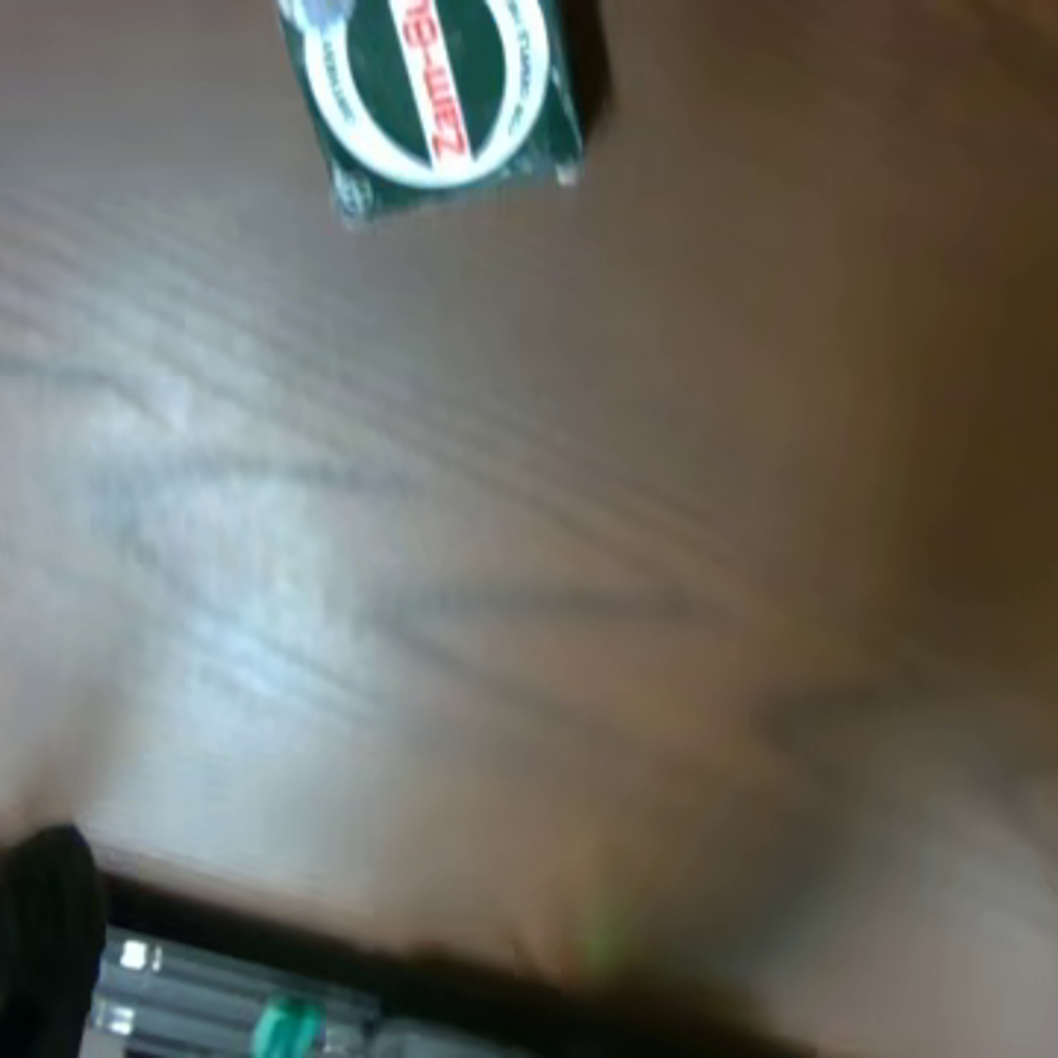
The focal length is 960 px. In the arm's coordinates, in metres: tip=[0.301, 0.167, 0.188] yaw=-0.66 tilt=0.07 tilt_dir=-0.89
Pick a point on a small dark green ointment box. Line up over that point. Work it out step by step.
Small dark green ointment box: pixel (433, 74)
Spot straight below the gripper: (512, 348)
Gap right in the picture: about -0.017 m
Gap up in the picture: about 0.072 m
Picture right, in the arm's axes = (cos(yaw), sin(yaw)) = (cos(-0.66), sin(-0.66)) = (0.790, -0.613)
Picture up, in the arm's axes = (-sin(yaw), cos(yaw)) = (0.613, 0.790)
Move = gap right * picture right + gap up * picture up = -0.017 * (0.790, -0.613) + 0.072 * (0.613, 0.790) = (0.031, 0.067) m
Target = tip + move = (0.301, 0.167) + (0.031, 0.067) = (0.332, 0.234) m
Length of the move = sqrt(0.031^2 + 0.067^2) = 0.074 m
Lined up to begin with (within 0.02 m)? 0.074 >= 0.02, so no
